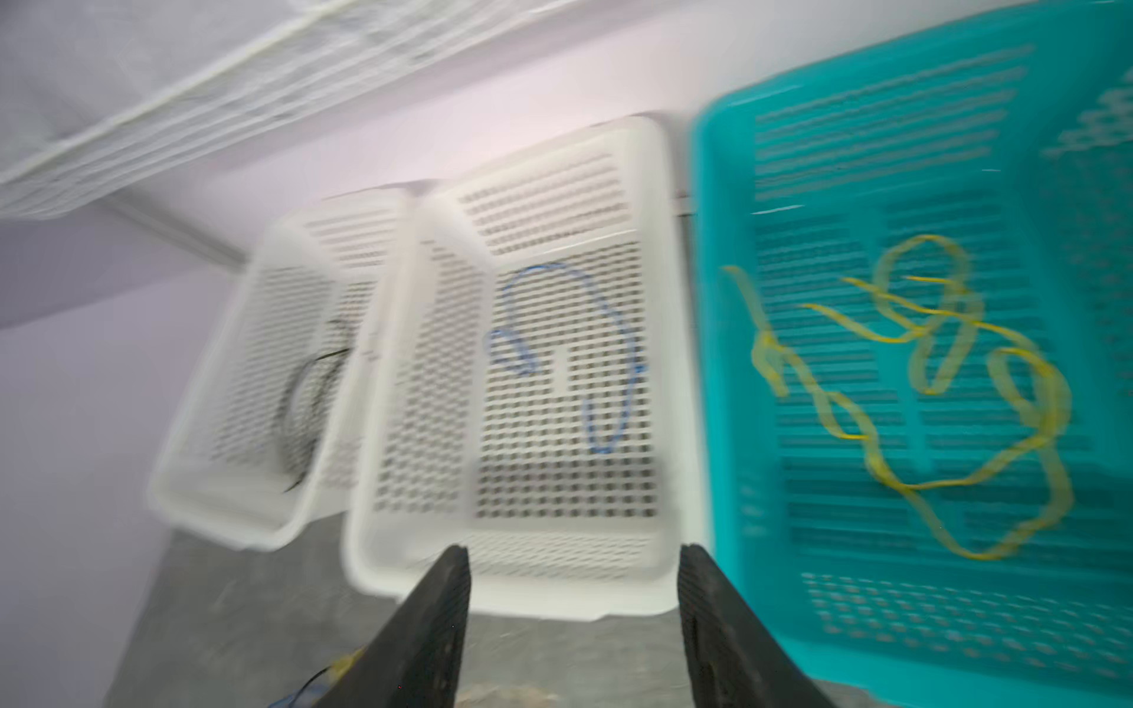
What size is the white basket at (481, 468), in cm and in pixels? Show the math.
Physical size ≈ 35.5 cm
Edges: (496, 162), (532, 615)
Size in pixels = √((532 - 496)² + (615 - 162)²) = 454 px
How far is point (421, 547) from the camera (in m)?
0.318
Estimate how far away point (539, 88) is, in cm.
35.3
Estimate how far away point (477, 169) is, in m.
0.401
